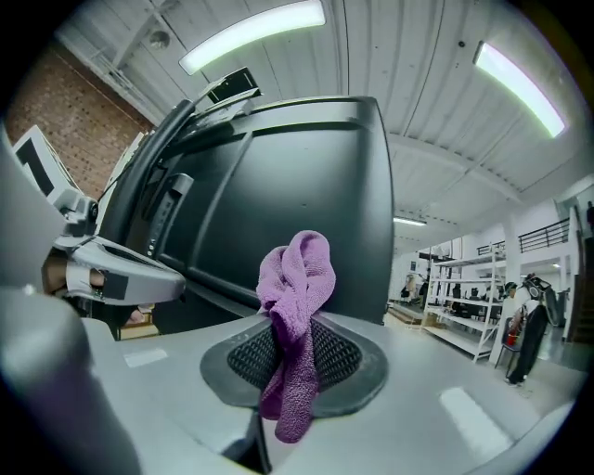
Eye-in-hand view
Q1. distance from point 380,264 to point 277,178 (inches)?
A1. 7.4

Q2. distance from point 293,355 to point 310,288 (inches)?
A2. 2.0

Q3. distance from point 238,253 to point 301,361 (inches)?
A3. 5.8

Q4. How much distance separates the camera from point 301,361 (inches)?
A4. 3.3

